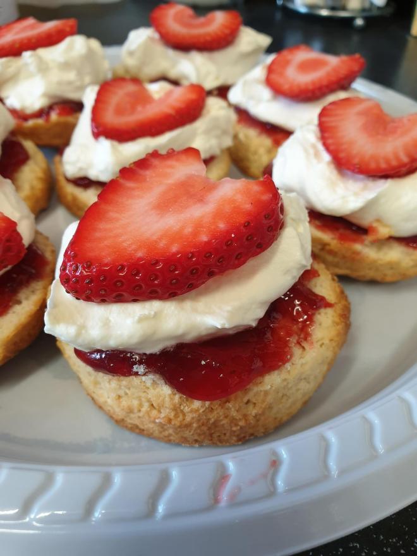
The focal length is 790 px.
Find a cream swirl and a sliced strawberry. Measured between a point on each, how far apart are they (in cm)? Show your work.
Cream swirl: pixel (191, 308), depth ≈ 15.7 cm
Sliced strawberry: pixel (168, 230), depth ≈ 15.6 cm
Offset across the image ≈ 1.6 cm
Depth offset = 15.7 - 15.6 = 0.1 cm
Total distance = √(offset across the image² + depth offset²) = √(1.6² + 0.1²) = 1.6 cm
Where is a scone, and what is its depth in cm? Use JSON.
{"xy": [194, 302], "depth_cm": 15.7}
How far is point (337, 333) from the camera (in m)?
0.18
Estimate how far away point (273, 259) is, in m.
0.16
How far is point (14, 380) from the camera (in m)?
0.19
